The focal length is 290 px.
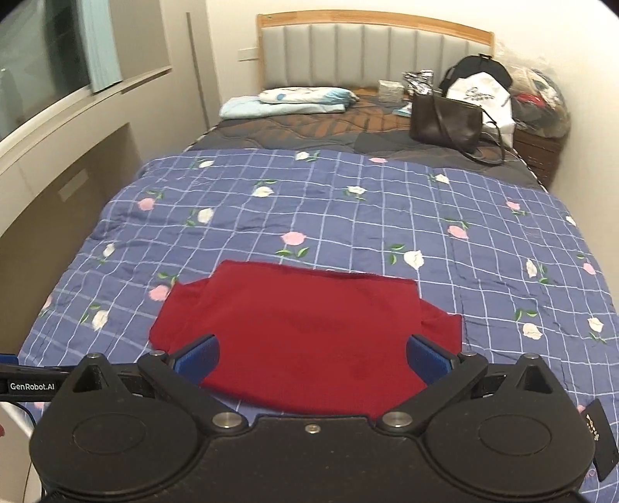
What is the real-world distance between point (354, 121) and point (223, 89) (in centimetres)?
138.3

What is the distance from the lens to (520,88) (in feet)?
3.734

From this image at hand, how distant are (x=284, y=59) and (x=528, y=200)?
5.183 ft

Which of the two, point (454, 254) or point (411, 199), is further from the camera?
point (411, 199)

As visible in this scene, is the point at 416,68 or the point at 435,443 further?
the point at 416,68

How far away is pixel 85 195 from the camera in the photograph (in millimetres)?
1422

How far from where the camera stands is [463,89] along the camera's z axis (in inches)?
42.98

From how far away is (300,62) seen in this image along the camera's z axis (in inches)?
57.99

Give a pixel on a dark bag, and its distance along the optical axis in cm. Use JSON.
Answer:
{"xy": [444, 122], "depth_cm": 94.3}

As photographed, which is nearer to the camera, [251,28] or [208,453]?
[208,453]

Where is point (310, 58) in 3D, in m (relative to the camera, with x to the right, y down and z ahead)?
(-0.017, -1.277, 1.444)

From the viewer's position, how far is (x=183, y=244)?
63.8cm

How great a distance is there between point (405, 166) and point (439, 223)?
10.32 inches

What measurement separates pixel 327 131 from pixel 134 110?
3.435 feet

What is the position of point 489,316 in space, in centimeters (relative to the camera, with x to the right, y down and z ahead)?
(33.0, 9.3, 46.7)

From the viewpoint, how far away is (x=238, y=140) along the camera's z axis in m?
1.099

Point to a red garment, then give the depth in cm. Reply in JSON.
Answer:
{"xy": [309, 332], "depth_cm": 45.6}

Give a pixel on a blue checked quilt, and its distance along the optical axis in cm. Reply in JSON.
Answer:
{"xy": [347, 216], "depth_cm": 65.7}

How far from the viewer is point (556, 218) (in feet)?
2.120

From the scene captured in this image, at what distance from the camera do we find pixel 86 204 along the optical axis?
144.2cm
